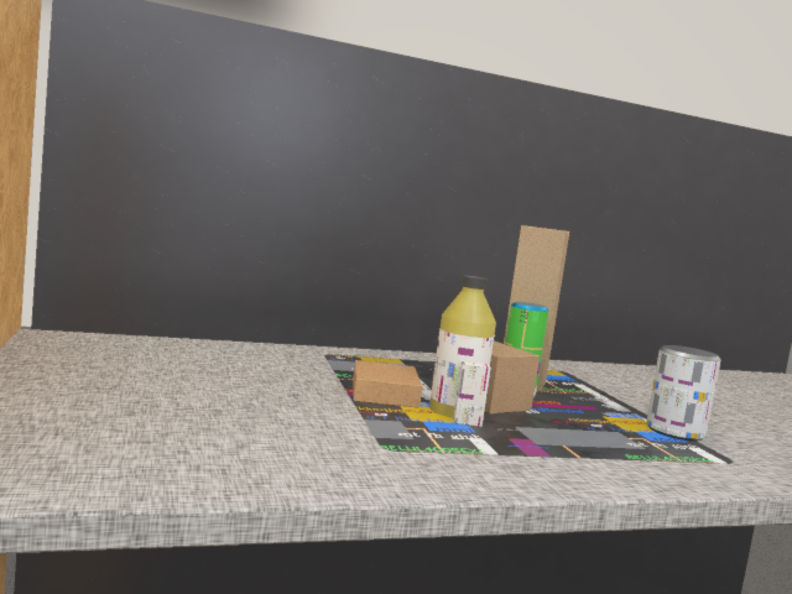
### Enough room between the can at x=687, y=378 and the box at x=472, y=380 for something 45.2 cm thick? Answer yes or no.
No

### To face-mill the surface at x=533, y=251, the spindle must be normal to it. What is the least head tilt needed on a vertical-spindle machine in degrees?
90

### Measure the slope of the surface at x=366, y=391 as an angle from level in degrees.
90

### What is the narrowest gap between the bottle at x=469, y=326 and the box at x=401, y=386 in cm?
1.3

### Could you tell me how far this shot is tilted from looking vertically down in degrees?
83

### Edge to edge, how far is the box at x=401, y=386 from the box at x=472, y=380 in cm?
5.0

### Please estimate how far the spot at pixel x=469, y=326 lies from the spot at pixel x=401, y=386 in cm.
11.7

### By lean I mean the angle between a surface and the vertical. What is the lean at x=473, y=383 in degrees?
0

